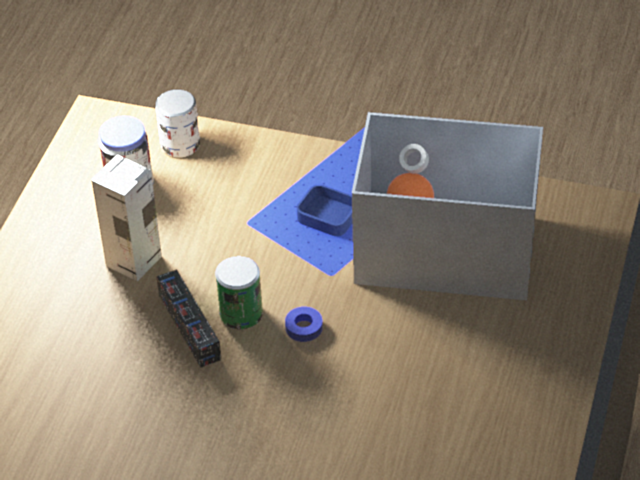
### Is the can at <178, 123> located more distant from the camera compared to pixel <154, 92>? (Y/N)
N.

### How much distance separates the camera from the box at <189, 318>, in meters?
2.91 meters.

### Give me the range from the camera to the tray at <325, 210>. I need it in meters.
3.14 meters.

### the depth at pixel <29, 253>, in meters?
3.09 meters.

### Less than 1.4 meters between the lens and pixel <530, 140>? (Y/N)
N.

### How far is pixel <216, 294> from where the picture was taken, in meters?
3.01 meters.

